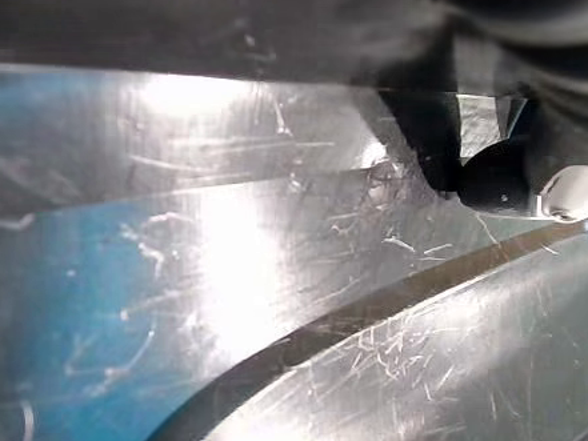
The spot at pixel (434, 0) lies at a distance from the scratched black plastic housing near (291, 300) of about 5.7 cm.
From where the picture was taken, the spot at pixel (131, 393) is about 6.6 cm away.
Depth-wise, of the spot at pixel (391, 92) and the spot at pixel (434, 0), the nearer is the spot at pixel (434, 0).
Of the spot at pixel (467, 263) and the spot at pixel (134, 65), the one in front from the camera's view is the spot at pixel (134, 65).
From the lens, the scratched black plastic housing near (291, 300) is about 8.0 cm away.
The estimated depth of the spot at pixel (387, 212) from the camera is 9.3 cm.
